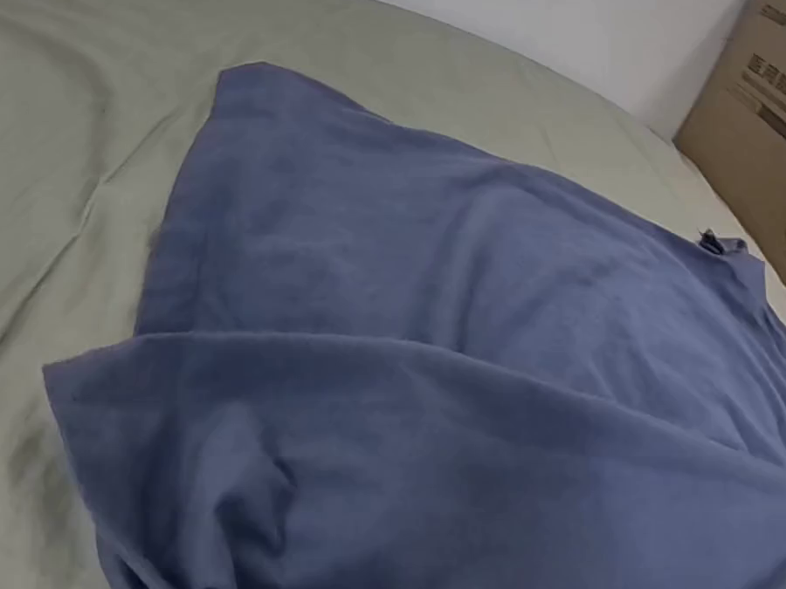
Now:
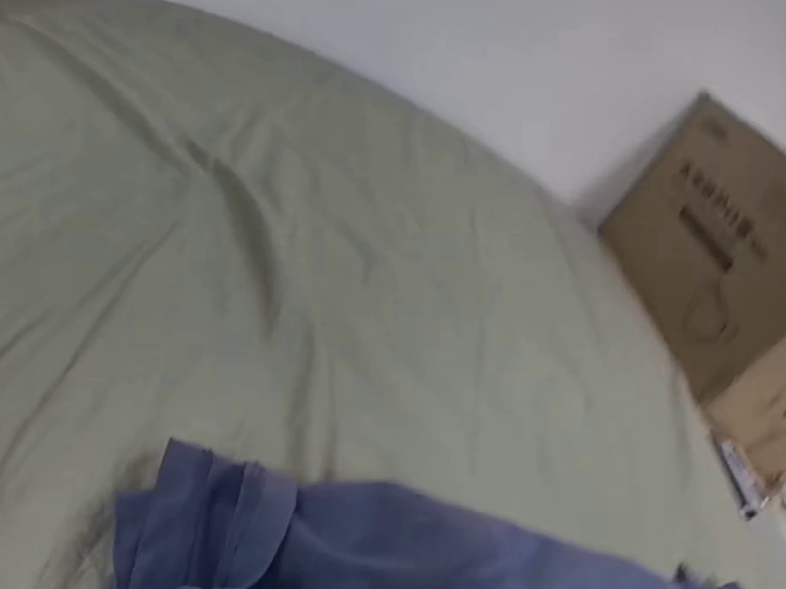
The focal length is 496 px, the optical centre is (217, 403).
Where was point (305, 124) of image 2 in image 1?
[317, 49]
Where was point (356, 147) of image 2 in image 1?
[386, 66]
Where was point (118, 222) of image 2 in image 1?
[38, 200]
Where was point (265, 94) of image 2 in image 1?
[263, 26]
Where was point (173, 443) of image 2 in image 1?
moved
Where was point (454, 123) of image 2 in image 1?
[497, 41]
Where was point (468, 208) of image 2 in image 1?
[536, 124]
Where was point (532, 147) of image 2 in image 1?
[588, 58]
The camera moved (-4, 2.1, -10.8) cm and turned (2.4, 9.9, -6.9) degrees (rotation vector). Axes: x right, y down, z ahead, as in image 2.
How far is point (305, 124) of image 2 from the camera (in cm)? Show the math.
Match in image 1: (317, 49)
Lens distortion: too large to triangulate
Estimated depth ≈ 51.9 cm
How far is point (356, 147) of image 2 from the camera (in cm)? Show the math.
Match in image 1: (386, 66)
Lens distortion: too large to triangulate
Estimated depth ≈ 53.3 cm
